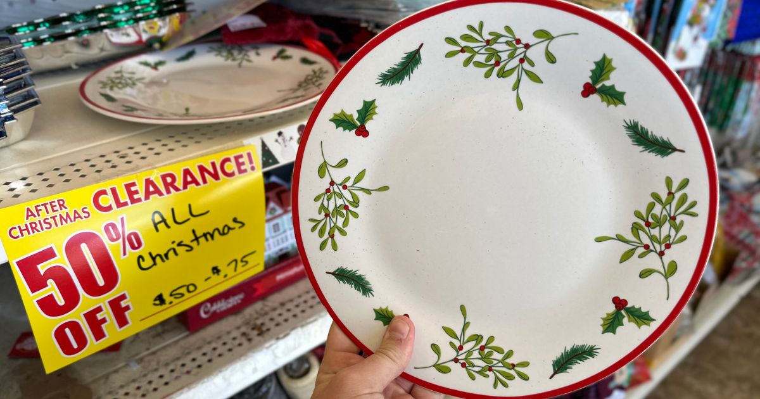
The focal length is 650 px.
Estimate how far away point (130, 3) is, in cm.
71.5
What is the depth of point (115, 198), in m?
0.52
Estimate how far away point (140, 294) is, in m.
0.55
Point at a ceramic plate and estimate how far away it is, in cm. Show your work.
Pixel: (206, 84)
Edge pixels: (81, 94), (334, 73)
Size in the image = sqrt((334 - 81)**2 + (94 - 73)**2) = 254 px
True size ~ 26.0 cm
Depth = focal length * true size / size in the image = 650 * 26.0 / 254 = 66.5 cm
